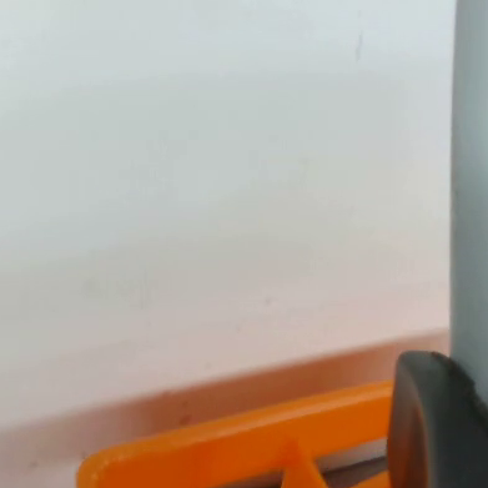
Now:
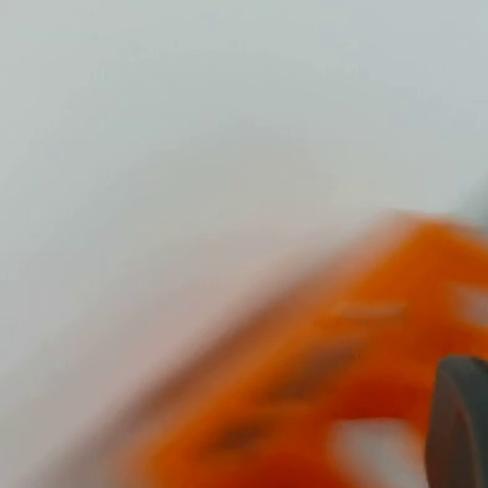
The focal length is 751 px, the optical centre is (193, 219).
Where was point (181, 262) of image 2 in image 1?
[281, 260]
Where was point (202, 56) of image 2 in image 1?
out of view
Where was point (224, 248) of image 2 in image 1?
[337, 270]
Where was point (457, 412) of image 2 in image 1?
on the gripper
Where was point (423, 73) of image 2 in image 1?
out of view
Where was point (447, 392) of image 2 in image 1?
on the gripper
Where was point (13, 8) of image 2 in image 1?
out of view
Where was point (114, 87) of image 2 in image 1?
out of view
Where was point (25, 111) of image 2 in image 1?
out of view
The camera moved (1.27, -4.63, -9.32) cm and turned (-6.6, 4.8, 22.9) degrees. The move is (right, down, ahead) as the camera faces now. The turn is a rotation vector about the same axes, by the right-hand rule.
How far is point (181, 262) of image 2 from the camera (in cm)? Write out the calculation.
Match in image 1: (281, 260)
Lens distortion: small
With the camera's turn undone = (281, 260) rotated by (6.6, -4.8, -22.9) degrees = (211, 151)
Parallax in y = 151 - 262 = -111 px
Pixels from centre = 151 - 219 = -68 px
Depth = (focal length × move down - pixels from centre × move ahead) / parallax = (751 × (-4.63) - (-68) × (-9.32)) / (-111) = (-3477.13 - 633.76) / (-111) = -4110.89 / (-111) = 37.0 cm
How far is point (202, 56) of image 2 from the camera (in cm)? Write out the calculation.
Match in image 1: out of view, so can't triangulate
Estimated depth ≈ 31.7 cm
